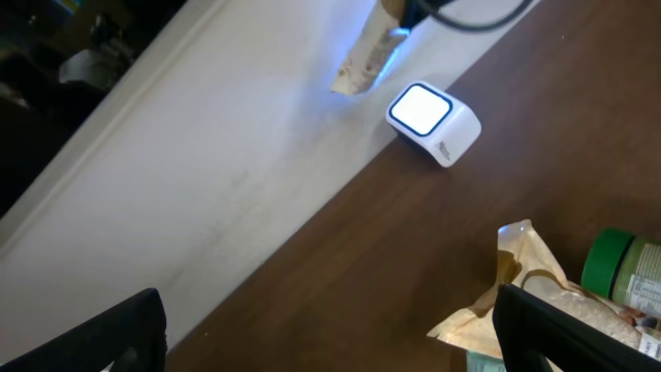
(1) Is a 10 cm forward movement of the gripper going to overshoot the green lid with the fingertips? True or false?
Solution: false
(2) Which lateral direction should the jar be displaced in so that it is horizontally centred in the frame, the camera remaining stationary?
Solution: left
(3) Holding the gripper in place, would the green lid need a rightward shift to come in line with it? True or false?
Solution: false
